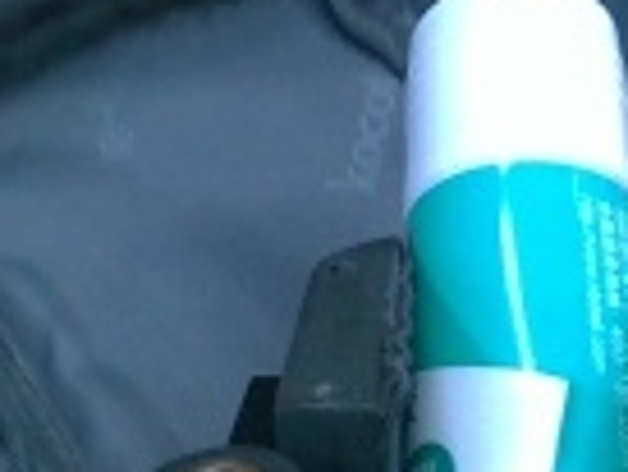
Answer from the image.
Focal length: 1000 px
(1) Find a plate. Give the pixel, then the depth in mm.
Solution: not visible
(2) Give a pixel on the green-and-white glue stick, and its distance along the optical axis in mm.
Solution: (x=515, y=286), 87 mm
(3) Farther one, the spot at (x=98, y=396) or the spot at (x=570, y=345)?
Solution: spot at (x=98, y=396)
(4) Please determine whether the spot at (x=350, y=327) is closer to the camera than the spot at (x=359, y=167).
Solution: yes
